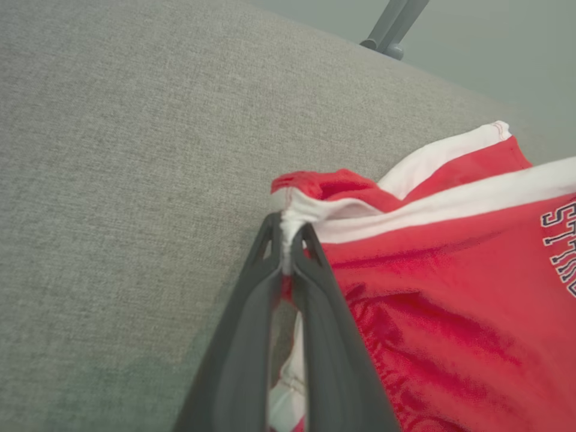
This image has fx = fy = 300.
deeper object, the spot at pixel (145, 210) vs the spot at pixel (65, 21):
The spot at pixel (65, 21).
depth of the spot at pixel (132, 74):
16 cm.
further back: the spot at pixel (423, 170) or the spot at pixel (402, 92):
The spot at pixel (402, 92).
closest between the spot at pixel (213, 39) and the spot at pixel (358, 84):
The spot at pixel (213, 39).
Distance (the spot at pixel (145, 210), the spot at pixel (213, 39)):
14 cm.
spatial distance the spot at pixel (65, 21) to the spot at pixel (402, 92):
25 cm.
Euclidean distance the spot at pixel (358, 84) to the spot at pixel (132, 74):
16 cm.
